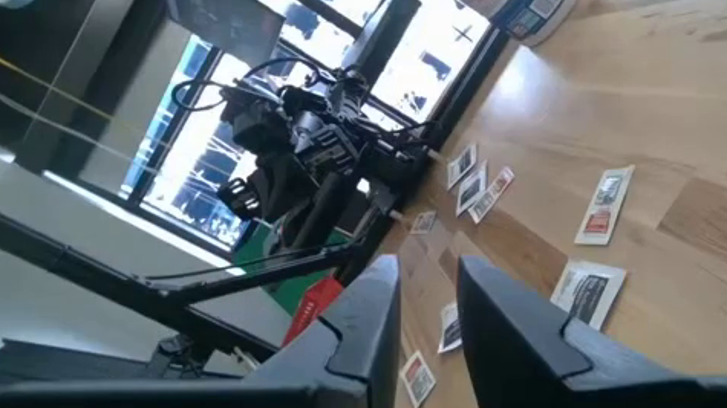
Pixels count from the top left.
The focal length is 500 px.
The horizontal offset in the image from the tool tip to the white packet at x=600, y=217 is one hundred thirty-six millimetres right.
